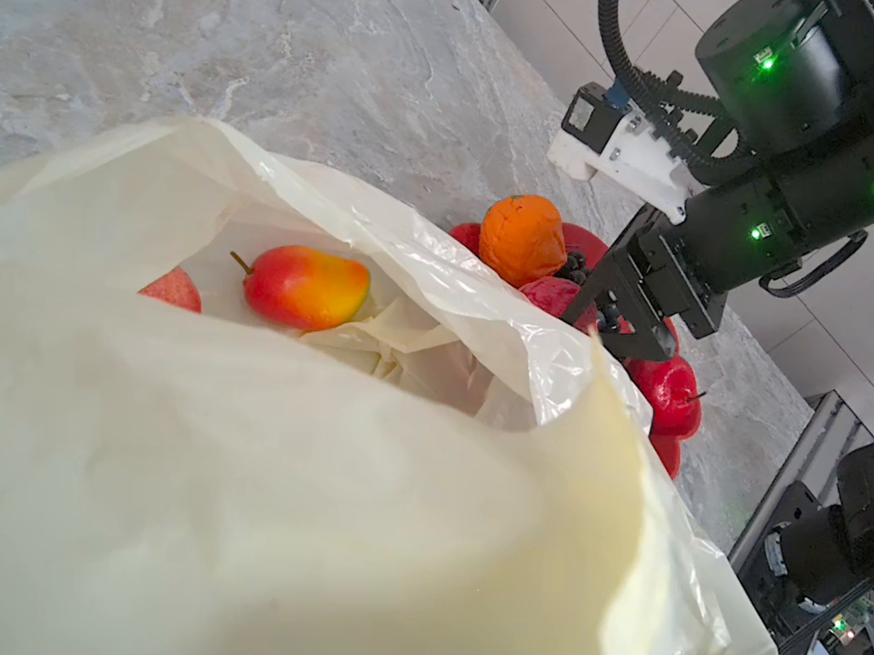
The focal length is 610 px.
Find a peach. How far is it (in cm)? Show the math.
Pixel: (304, 287)
Endpoints: (249, 273), (363, 306)
Size in the image = √((363 − 249)² + (306 − 273)²) = 119 px
True size ≈ 7.4 cm
Depth = focal length × true size ÷ size in the image = 610 × 7.4 ÷ 119 = 37.9 cm
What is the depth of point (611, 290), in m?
0.38
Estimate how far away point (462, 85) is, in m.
0.71
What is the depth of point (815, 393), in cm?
80.0
